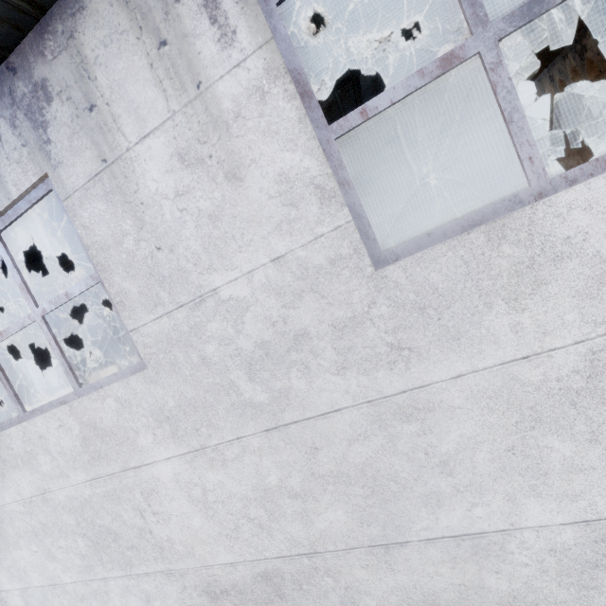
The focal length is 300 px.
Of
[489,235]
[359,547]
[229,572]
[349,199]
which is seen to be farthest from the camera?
[229,572]

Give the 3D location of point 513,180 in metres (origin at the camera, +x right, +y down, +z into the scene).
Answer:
(10.65, -6.20, 15.32)

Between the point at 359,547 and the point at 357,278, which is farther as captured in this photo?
the point at 359,547

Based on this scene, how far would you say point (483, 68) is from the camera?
1923 mm

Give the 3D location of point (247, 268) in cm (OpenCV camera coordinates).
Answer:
(-46, -29, 252)

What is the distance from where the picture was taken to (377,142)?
38.3 ft

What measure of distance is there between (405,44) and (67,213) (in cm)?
684

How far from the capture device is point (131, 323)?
117 inches

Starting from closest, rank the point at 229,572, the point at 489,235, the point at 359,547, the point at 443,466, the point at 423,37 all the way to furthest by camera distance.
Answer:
the point at 489,235 → the point at 443,466 → the point at 359,547 → the point at 229,572 → the point at 423,37

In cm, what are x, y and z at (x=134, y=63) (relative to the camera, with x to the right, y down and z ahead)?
(-134, -191, 242)

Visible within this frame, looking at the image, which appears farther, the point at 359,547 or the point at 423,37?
the point at 423,37

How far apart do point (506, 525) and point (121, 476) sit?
3.83 metres

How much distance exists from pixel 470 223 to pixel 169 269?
2442mm

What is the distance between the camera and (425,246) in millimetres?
2184

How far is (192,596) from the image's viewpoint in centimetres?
356

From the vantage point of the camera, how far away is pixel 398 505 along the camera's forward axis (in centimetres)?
260

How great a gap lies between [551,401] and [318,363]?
1669mm

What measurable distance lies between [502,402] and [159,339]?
116 inches

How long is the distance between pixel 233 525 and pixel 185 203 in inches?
127

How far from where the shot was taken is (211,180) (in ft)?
8.04

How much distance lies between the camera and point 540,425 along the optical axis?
217 cm

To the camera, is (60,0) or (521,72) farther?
(521,72)

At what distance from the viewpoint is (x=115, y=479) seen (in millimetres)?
3504
